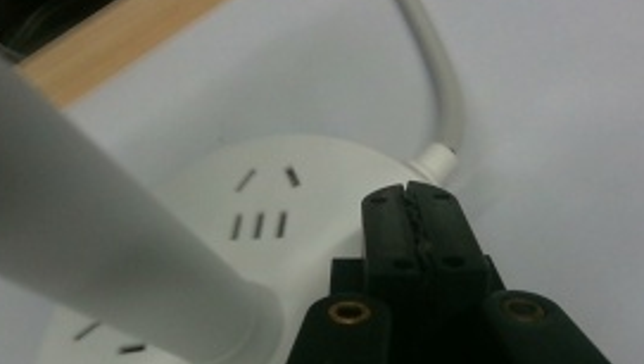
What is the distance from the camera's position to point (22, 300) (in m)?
0.184

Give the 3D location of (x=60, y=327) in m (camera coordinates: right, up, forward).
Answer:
(-0.068, -0.038, 0.136)

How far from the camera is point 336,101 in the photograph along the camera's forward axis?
18.7cm

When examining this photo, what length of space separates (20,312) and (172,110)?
92mm

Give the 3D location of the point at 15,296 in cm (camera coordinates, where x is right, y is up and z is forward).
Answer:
(-10.9, -4.1, 18.7)

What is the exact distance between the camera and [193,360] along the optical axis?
0.344 feet

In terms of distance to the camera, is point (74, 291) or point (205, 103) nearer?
point (74, 291)

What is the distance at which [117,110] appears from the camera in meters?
0.225

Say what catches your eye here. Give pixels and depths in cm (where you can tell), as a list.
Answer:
- white cable (436, 70)
- thick white stem (5, 191): 6.2 cm

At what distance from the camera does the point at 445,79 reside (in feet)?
0.573

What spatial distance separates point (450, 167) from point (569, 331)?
7.3cm

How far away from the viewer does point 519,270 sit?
132mm

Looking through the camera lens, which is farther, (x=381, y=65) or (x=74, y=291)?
(x=381, y=65)

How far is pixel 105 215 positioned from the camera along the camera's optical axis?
73 millimetres

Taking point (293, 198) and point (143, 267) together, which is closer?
point (143, 267)

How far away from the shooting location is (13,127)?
2.39 inches

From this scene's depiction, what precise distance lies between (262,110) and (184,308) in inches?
4.59

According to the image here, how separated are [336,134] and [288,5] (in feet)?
0.259
